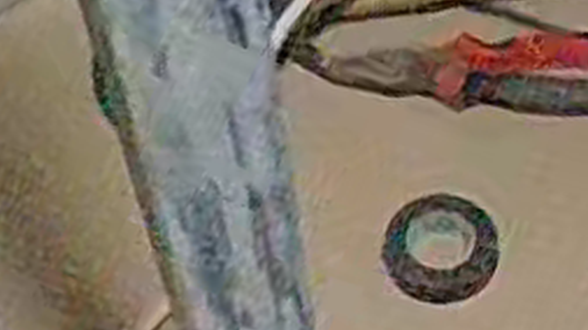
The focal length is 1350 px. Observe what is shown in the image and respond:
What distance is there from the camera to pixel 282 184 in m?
0.326

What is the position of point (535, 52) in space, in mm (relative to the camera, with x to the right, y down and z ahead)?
(151, -70, 840)

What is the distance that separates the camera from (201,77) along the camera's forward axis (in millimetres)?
287

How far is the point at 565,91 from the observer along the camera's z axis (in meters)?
0.824

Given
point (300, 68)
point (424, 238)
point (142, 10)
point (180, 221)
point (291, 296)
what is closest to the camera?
point (142, 10)

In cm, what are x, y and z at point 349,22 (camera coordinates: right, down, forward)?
(3.7, -9.4, 89.8)

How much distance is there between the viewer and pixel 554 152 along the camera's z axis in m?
0.805

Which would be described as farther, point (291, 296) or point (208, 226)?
point (291, 296)

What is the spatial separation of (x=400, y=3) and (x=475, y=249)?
0.645 ft

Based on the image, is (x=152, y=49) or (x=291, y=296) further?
(x=291, y=296)

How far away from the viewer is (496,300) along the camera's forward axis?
2.502 feet

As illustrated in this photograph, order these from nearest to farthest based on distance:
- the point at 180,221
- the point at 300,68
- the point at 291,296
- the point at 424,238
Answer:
the point at 180,221 < the point at 291,296 < the point at 424,238 < the point at 300,68

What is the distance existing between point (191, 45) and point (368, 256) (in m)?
0.482

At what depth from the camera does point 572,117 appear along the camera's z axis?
2.679 feet

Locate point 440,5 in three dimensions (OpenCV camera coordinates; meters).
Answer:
(0.095, -0.103, 0.879)

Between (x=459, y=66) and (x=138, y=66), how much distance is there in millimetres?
583

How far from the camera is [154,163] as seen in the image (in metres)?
0.301

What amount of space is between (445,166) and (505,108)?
6.2cm

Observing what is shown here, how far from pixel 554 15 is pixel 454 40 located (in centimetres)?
8.7

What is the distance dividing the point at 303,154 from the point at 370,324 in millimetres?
127

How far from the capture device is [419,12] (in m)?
0.887

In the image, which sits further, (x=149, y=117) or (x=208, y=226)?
(x=208, y=226)

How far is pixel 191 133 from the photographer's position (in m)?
0.298
